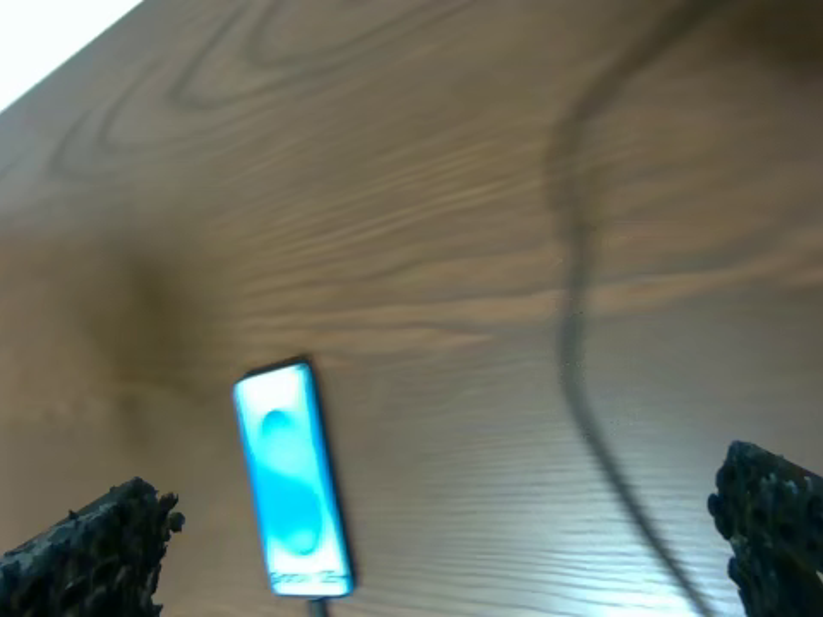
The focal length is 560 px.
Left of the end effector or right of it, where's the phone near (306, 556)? left
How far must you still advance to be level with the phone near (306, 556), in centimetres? about 20.1 cm
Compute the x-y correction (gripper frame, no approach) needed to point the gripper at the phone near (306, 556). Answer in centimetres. left by 7.7 cm and down by 24.1 cm
